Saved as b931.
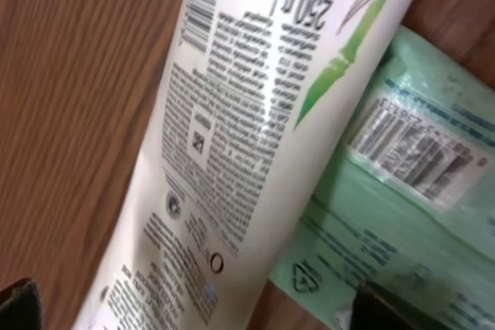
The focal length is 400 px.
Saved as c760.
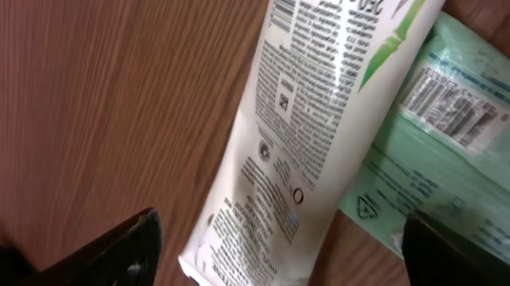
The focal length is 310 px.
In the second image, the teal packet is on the right.
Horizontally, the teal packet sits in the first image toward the right.
